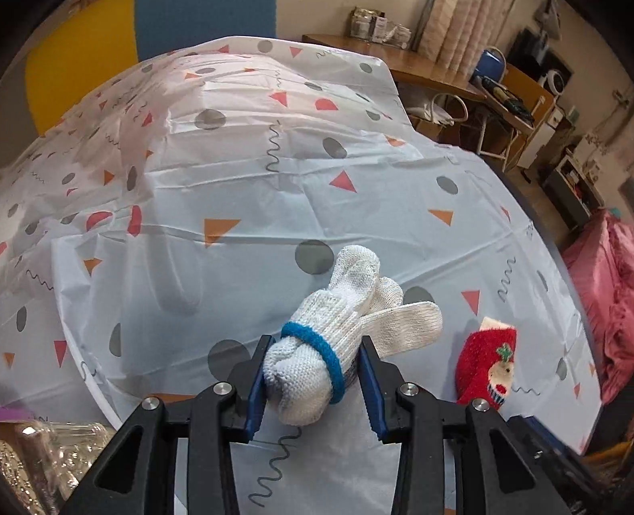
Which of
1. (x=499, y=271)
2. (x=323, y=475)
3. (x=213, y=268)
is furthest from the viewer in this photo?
(x=499, y=271)

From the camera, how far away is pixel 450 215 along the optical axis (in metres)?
0.244

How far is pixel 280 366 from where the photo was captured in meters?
0.090

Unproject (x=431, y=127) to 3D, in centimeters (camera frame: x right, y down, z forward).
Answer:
(37.0, -43.0, 65.8)

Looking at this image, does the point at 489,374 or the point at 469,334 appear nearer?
the point at 489,374

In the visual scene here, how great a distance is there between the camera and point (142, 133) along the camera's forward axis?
0.225m

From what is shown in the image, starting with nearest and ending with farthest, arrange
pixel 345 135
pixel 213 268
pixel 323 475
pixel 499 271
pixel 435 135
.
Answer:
pixel 323 475 → pixel 213 268 → pixel 499 271 → pixel 345 135 → pixel 435 135

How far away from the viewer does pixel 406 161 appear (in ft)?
0.910

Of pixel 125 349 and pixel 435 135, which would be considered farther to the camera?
pixel 435 135

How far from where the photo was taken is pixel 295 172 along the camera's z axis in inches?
9.00

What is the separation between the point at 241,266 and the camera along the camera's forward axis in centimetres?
18.1

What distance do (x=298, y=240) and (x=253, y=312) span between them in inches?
2.70

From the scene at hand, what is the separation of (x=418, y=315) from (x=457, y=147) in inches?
14.54

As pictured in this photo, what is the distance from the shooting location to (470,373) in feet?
0.468

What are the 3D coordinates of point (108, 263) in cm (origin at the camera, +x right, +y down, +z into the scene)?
(-18.5, 0.1, 16.1)

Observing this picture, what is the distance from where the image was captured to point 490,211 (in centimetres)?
26.1

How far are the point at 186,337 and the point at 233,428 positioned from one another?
0.114 metres

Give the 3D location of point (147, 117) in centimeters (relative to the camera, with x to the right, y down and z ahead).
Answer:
(-21.8, -18.9, 22.6)

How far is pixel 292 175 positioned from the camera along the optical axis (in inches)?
8.87

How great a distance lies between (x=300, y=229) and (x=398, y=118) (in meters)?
0.392

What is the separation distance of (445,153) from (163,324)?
38.8 cm

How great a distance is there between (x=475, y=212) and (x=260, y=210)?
0.809 feet

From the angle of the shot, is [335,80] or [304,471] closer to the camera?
[304,471]
